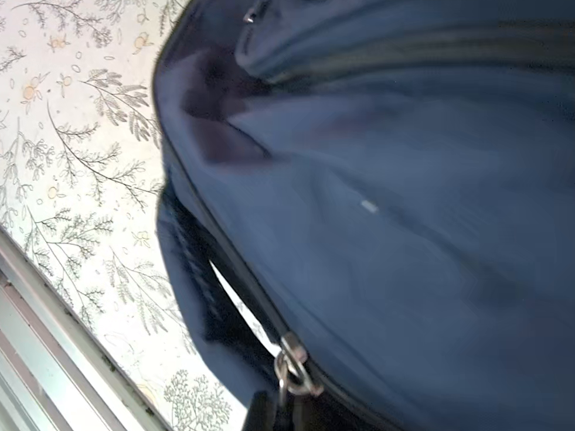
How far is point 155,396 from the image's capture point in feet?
0.88

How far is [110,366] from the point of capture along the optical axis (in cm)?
28.1

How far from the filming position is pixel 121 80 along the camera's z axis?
1.016ft

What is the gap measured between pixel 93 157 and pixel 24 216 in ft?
0.26

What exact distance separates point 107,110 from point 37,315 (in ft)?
0.52

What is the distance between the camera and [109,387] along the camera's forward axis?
27.8 cm

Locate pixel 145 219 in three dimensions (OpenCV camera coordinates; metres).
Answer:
(-0.104, 0.002, 0.287)

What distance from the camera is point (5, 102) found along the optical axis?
0.34m

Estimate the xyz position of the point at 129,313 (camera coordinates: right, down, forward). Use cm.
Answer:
(-11.2, 6.4, 28.1)

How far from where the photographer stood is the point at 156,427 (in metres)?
0.27

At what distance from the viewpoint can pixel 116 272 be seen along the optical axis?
28.8cm

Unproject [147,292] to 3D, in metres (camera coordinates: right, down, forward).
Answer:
(-0.098, 0.050, 0.278)

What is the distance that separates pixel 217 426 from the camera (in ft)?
0.83

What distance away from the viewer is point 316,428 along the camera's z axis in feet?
0.26
